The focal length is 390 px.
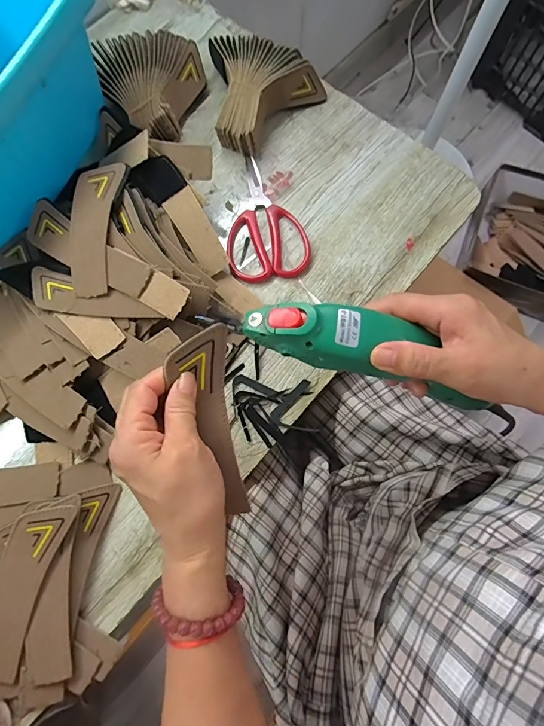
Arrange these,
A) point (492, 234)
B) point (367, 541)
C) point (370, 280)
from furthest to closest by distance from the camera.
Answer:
point (492, 234)
point (370, 280)
point (367, 541)

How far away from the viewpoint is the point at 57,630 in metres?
0.352

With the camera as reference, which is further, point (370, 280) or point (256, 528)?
point (370, 280)

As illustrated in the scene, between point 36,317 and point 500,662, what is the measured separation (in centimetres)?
45.4

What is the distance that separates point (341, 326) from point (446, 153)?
118.6cm

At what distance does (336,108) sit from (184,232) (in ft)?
0.958

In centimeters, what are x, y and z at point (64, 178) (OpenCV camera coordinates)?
(-25.8, -22.9, 48.6)

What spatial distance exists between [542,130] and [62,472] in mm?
1569

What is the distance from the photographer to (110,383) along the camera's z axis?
1.358 feet

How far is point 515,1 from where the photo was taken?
104.7cm

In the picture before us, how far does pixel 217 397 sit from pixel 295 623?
23.8 centimetres

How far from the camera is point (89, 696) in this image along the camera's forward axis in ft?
2.345

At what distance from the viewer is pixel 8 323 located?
420mm

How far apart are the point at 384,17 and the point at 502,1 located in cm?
71.4

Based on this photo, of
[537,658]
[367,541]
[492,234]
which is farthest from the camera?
[492,234]

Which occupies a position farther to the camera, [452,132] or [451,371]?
[452,132]

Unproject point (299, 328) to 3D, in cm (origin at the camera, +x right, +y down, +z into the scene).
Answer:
(1.7, -2.2, 24.6)

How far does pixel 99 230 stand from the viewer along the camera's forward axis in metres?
0.409

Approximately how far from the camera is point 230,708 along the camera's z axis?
0.744ft

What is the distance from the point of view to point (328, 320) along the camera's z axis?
250mm

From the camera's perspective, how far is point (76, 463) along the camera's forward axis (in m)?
0.408

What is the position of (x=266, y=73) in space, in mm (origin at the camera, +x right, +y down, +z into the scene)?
(-7, -371, 501)
